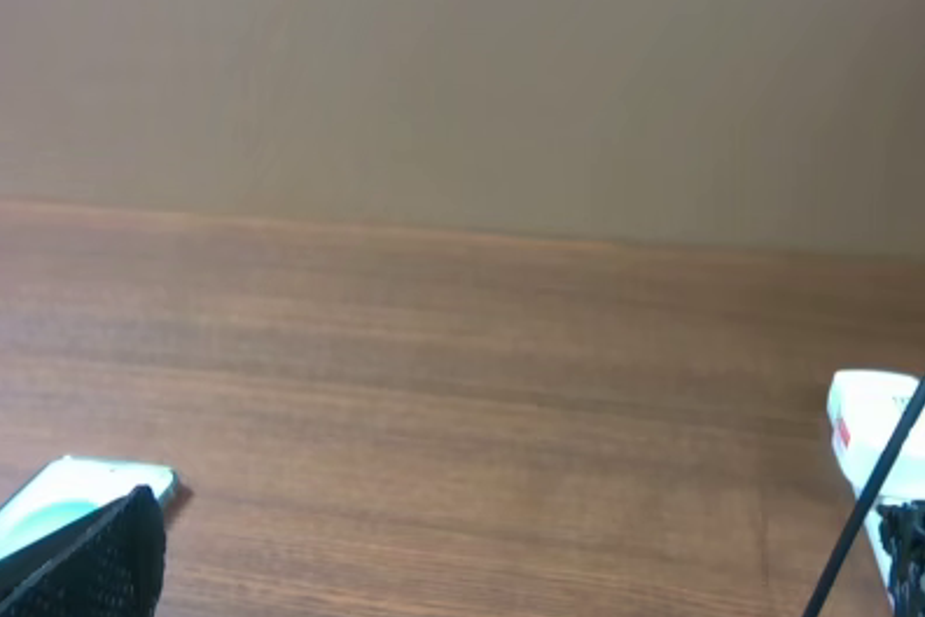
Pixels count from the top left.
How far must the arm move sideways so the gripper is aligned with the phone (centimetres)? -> 21.2 centimetres left.
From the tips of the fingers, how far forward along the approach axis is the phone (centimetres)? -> 20.1 centimetres.
